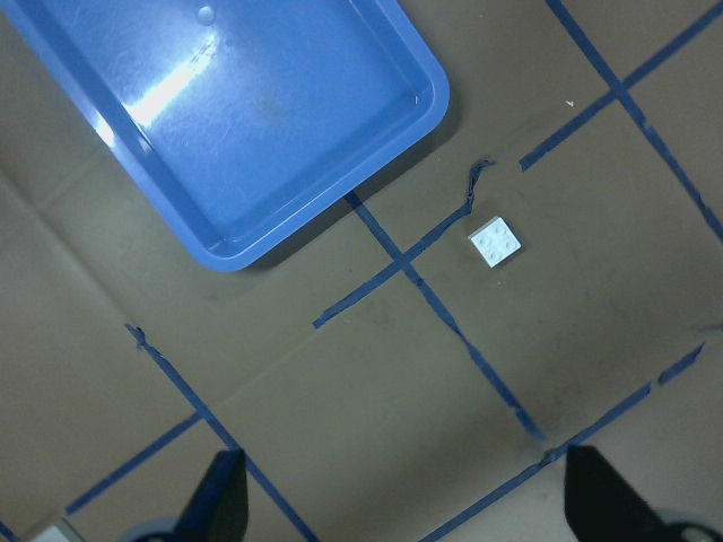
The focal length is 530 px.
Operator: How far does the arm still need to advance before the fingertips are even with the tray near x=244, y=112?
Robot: 33 cm
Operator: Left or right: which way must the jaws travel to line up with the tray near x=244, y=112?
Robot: Left
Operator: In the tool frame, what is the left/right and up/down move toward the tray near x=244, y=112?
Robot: Left by 12 cm, up by 16 cm
